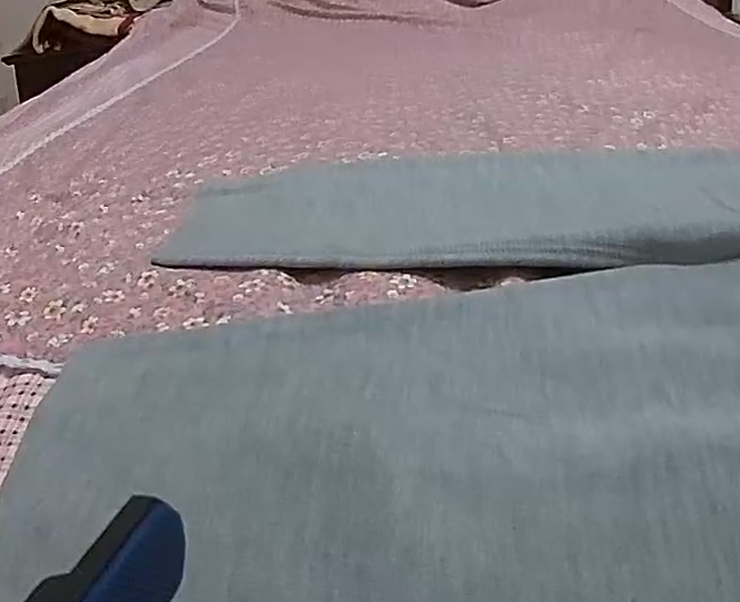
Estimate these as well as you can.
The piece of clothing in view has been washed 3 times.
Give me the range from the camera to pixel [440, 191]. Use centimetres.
~41.0 cm
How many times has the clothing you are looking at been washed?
It has been washed 3 times.
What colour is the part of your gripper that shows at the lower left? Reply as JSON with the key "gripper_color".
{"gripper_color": "dark blue and black"}
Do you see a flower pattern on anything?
Yes, a flower pattern is visible.
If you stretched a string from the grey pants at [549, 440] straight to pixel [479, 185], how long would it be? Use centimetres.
~22.1 cm
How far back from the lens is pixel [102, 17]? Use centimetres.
~187.8 cm
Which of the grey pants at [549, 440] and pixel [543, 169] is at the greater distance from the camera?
pixel [543, 169]
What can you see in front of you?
A grey-blue piece of clothing is spread out on a pink bedspread with small pale flowers, with a dark blue gripper part at the lower left.
